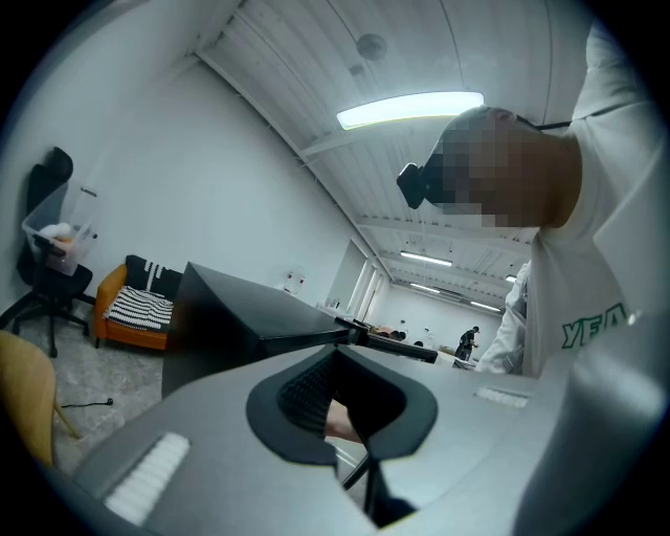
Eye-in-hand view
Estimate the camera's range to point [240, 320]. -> 0.164 meters.
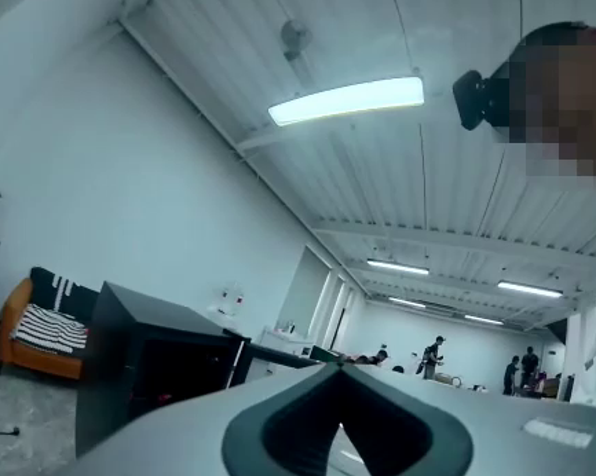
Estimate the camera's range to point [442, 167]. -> 1.665 meters.
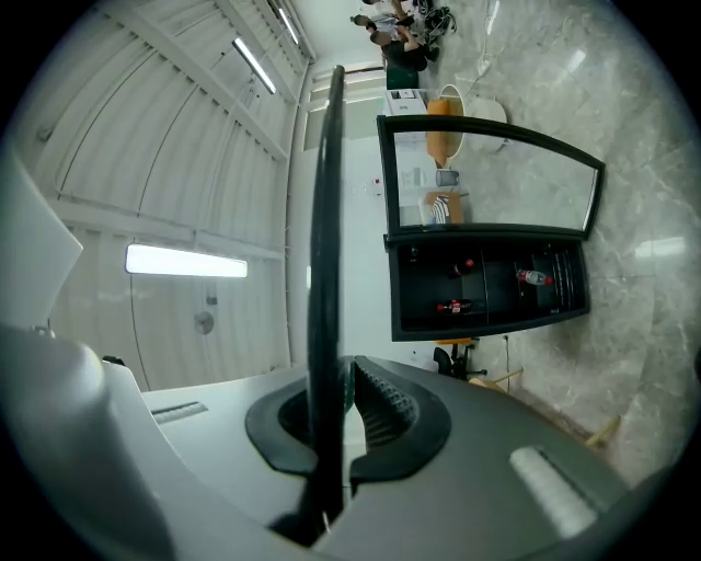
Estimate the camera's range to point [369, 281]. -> 2.455 meters.
